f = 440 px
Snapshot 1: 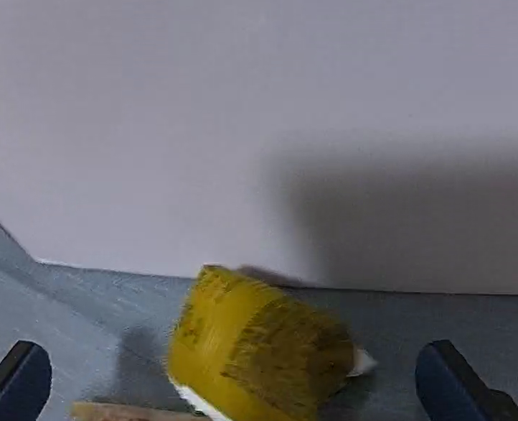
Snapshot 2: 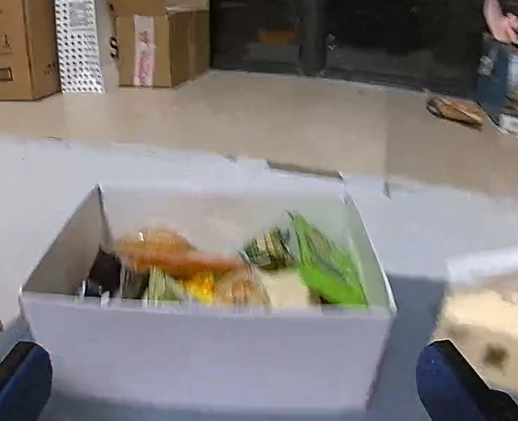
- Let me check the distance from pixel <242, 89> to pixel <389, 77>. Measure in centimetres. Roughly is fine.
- 36cm.
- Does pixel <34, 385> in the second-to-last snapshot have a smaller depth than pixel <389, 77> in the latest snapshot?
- Yep.
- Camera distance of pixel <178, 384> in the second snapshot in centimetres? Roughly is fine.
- 34cm.
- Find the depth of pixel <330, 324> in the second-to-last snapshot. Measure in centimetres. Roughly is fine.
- 10cm.
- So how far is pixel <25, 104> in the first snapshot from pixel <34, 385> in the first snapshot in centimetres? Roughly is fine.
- 7cm.
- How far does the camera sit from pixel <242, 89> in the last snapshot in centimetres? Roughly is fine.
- 84cm.
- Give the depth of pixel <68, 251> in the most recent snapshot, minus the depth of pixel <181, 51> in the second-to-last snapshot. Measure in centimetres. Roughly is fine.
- 32cm.
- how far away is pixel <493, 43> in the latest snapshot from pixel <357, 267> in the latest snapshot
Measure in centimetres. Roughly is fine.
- 62cm.
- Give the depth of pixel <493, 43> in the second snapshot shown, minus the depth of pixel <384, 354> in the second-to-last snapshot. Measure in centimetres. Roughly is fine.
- 60cm.
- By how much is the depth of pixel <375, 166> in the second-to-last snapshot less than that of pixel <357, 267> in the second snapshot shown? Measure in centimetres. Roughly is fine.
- 33cm.
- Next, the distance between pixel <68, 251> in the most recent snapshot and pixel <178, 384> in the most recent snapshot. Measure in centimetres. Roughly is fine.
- 17cm.
